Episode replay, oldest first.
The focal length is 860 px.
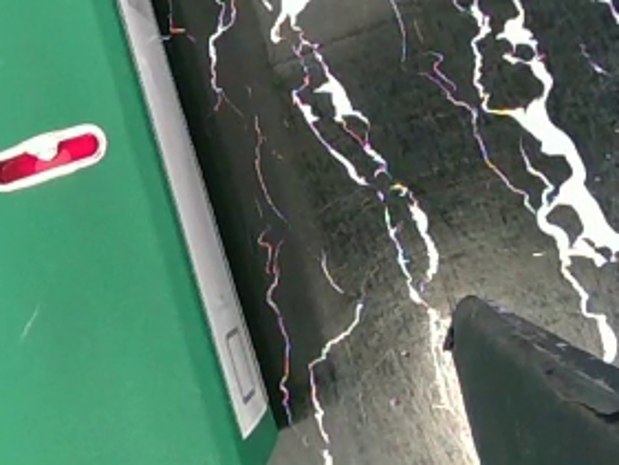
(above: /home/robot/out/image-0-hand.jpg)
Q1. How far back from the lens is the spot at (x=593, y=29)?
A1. 288 mm.

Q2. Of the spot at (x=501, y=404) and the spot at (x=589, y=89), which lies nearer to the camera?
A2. The spot at (x=501, y=404).

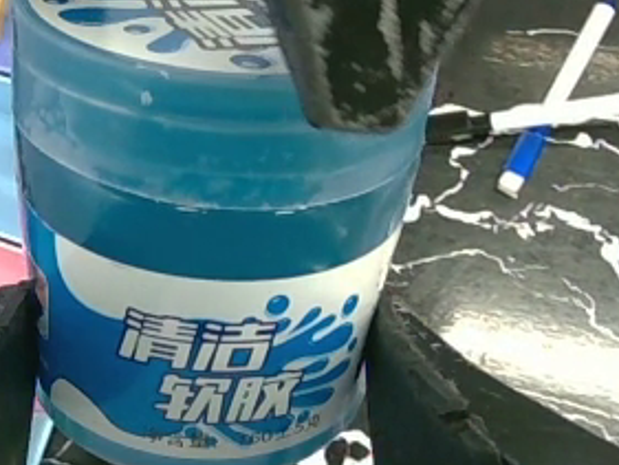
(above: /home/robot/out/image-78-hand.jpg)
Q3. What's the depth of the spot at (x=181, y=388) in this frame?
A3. 126 mm.

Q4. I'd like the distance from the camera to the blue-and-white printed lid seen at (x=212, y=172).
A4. 107 mm.

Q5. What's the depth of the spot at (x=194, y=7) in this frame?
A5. 120 mm.

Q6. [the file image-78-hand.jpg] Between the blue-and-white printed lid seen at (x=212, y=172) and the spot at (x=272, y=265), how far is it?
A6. 17 mm.

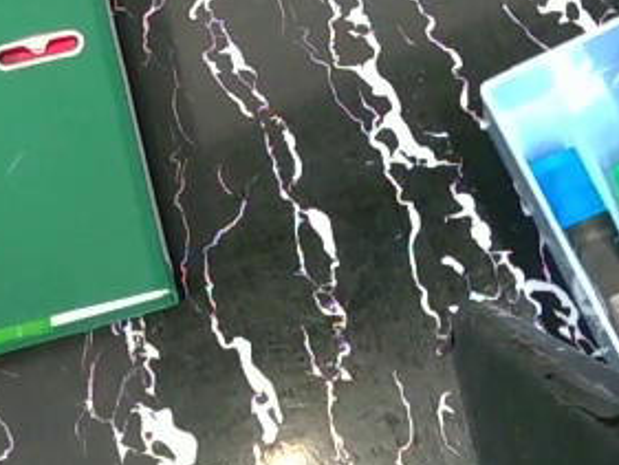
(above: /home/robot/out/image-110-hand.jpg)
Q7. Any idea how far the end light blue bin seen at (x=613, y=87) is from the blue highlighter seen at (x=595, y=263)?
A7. 84 mm.

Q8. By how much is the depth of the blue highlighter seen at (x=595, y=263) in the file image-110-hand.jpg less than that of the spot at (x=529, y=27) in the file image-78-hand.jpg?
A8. 71 mm.

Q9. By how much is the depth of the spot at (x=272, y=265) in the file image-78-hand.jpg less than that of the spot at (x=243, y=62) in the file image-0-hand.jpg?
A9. 211 mm.

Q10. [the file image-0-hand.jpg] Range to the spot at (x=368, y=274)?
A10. 320 mm.

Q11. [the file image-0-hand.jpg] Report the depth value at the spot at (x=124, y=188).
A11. 263 mm.

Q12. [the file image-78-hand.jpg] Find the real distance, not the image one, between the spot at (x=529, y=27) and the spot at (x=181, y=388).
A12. 373 mm.

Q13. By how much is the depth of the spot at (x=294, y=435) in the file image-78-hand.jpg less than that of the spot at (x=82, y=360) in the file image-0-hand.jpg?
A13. 126 mm.

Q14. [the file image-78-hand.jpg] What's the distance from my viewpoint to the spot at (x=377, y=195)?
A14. 120 mm.

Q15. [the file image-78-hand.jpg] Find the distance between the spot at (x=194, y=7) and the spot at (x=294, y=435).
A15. 68 mm.

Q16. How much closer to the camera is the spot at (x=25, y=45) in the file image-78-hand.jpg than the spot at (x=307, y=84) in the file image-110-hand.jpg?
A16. 326 mm.

